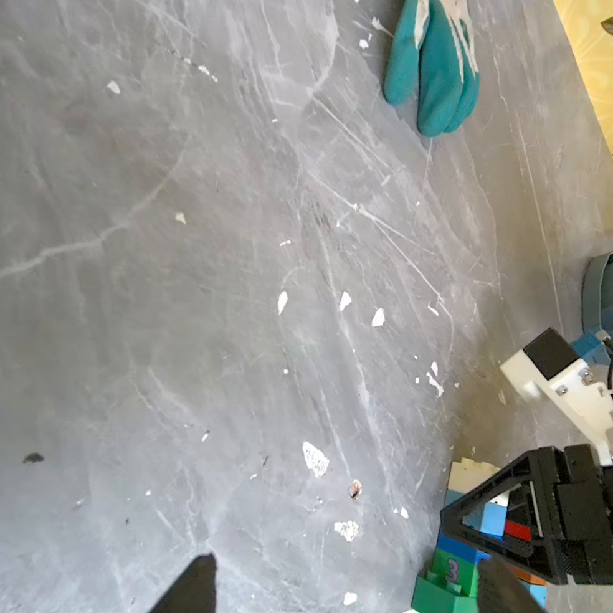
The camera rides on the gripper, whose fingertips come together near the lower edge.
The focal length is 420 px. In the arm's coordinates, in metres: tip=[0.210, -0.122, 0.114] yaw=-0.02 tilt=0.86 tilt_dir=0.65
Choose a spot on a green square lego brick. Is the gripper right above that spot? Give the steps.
Green square lego brick: at (451, 610)
Spot straight below the gripper: (167, 478)
Gap right in the picture ≈ 0.167 m
Gap up in the picture ≈ -0.105 m
Picture right, in the arm's axes = (cos(yaw), sin(yaw)) = (cos(-0.02), sin(-0.02)) = (1.000, -0.020)
Picture up, in the arm's axes = (-sin(yaw), cos(yaw)) = (0.020, 1.000)
Move = gap right · picture right + gap up · picture up = 0.167 · (1.000, -0.020) + (-0.105) · (0.020, 1.000) = (0.165, -0.108) m
Target = tip + move = (0.210, -0.122) + (0.165, -0.108) = (0.375, -0.230) m
Distance to move = √(0.165² + (-0.108)²) = 0.197 m
Lined up (within 0.02 m)? 0.197 ≥ 0.02, so no
